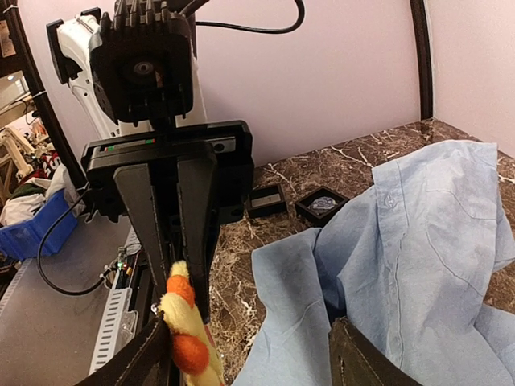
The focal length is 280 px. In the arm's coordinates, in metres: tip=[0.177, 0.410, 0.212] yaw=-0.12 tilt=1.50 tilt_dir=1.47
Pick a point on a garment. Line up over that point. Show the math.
Garment: pixel (406, 257)
Where the gripper would land: below the image
Gap right in the image ≈ 0.106 m
Gap up in the image ≈ 0.080 m
Image right, in the arm's axes = (cos(yaw), sin(yaw)) = (cos(-0.12), sin(-0.12)) = (0.993, -0.120)
Image up, in the arm's axes = (-sin(yaw), cos(yaw)) = (0.120, 0.993)
Move = gap right · image right + gap up · image up = 0.106 · (0.993, -0.120) + 0.080 · (0.120, 0.993) = (0.115, 0.067) m
Target = tip + move = (0.177, 0.410) + (0.115, 0.067) = (0.292, 0.477) m
Distance to move = √(0.115² + 0.067²) = 0.133 m
Lined up before moving (within 0.02 m)? 0.133 ≥ 0.02, so no
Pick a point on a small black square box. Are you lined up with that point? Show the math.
Small black square box: pixel (302, 209)
Where the gripper would land: below the image
Gap right in the image ≈ 0.049 m
Gap up in the image ≈ 0.325 m
Image right, in the arm's axes = (cos(yaw), sin(yaw)) = (cos(-0.12), sin(-0.12)) = (0.993, -0.120)
Image up, in the arm's axes = (-sin(yaw), cos(yaw)) = (0.120, 0.993)
Move = gap right · image right + gap up · image up = 0.049 · (0.993, -0.120) + 0.325 · (0.120, 0.993) = (0.088, 0.317) m
Target = tip + move = (0.177, 0.410) + (0.088, 0.317) = (0.265, 0.727) m
Distance to move = √(0.088² + 0.317²) = 0.329 m
Lined up (within 0.02 m)? 0.329 ≥ 0.02, so no
